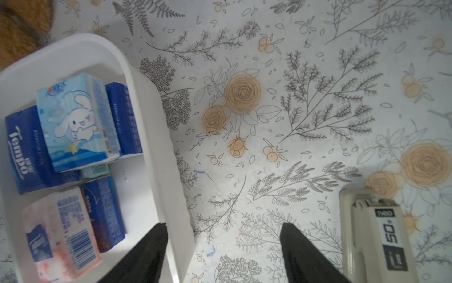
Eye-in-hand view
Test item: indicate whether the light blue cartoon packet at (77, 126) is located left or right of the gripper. left
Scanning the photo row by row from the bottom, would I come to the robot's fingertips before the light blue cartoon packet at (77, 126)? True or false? true
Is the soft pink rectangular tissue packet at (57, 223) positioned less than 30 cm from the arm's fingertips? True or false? true
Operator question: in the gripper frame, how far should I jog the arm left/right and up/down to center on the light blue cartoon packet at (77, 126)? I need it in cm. left 12 cm and up 4 cm
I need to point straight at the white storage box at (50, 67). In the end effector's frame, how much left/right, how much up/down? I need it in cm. left 16 cm and up 8 cm
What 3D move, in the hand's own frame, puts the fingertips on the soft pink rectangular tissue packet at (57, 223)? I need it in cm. left 15 cm, down 3 cm and forward 3 cm
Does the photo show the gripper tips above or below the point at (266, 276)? above
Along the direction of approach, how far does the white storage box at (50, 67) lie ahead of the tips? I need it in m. approx. 0.09 m
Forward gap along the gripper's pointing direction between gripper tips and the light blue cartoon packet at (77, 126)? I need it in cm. approx. 6 cm
